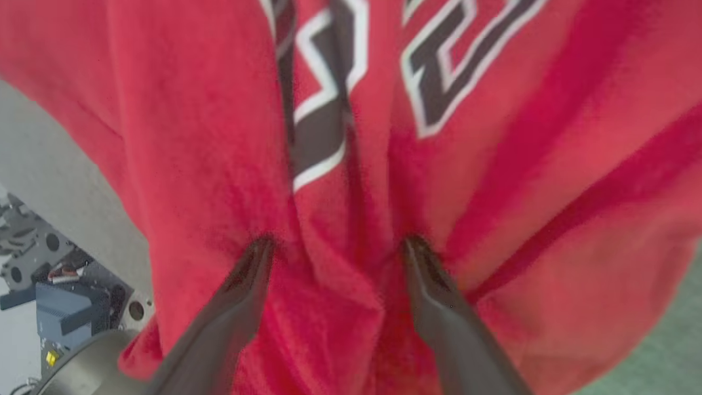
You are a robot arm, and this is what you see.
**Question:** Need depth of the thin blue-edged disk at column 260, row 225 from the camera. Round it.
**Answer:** The camera can't see the thin blue-edged disk from here.

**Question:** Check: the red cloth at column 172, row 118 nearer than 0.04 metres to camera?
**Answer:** No

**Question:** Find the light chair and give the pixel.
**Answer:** I can't tell, because I don't see any light chair.

